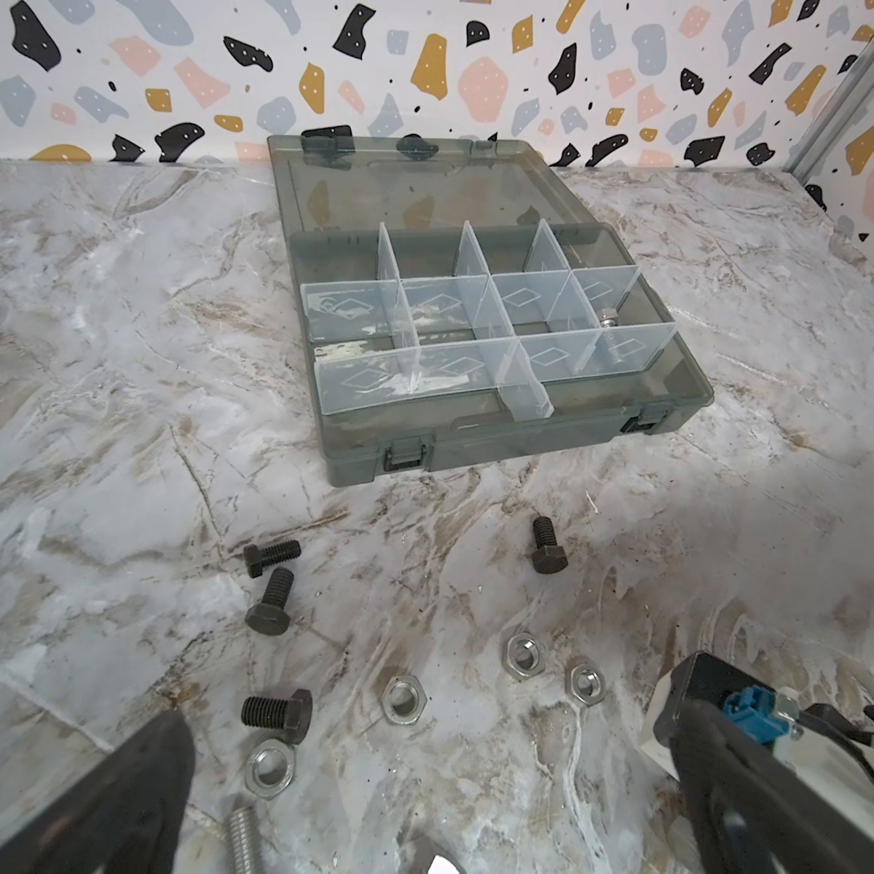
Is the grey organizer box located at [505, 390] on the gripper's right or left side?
right
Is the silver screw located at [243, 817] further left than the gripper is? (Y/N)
Y
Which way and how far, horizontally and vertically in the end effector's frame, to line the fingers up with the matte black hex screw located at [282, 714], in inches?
left: 3.2 in, down: 5.5 in
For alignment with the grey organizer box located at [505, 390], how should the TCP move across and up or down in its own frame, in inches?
right: 2.2 in, down: 1.7 in
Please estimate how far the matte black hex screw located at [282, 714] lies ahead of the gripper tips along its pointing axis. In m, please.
0.109 m
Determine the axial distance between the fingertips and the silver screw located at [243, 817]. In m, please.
0.076 m
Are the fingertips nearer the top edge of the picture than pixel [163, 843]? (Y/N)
Y
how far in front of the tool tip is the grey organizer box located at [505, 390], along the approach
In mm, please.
302 mm
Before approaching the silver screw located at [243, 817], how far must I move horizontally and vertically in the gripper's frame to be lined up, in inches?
left: 3.7 in, down: 6.5 in
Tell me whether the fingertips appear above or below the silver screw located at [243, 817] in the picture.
above
